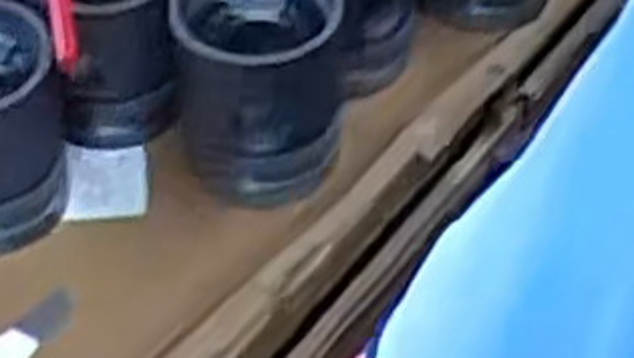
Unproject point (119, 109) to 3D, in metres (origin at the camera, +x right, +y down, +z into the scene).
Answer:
(-0.119, -0.042, 0.818)

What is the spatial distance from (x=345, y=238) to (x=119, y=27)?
0.18 meters

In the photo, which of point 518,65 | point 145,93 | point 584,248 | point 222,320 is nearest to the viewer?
point 584,248

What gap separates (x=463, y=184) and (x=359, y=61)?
0.12 m

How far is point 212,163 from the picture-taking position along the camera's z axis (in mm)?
785

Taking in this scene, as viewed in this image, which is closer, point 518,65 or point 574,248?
point 574,248

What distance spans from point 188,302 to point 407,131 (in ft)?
0.56

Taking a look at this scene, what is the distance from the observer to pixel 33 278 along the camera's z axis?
0.79 m

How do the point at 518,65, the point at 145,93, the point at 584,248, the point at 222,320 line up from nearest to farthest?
the point at 584,248, the point at 222,320, the point at 145,93, the point at 518,65

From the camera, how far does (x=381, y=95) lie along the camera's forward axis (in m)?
0.84

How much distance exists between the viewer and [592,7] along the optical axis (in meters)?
0.96

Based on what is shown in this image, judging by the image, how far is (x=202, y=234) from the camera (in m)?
0.81

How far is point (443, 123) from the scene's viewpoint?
858 millimetres

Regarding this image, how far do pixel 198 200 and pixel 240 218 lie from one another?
29mm

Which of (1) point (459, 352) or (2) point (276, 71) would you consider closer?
(1) point (459, 352)

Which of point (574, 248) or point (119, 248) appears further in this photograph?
point (119, 248)

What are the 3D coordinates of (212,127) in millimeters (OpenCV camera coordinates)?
(-59, -29, 773)

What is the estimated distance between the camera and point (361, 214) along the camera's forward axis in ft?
2.69

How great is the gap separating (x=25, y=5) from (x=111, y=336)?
0.21m

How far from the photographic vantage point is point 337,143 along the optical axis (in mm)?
809

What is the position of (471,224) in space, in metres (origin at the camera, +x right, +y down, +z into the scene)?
(0.036, 0.010, 0.318)

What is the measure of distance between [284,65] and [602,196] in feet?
1.63

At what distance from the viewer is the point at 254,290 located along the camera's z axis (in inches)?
29.38
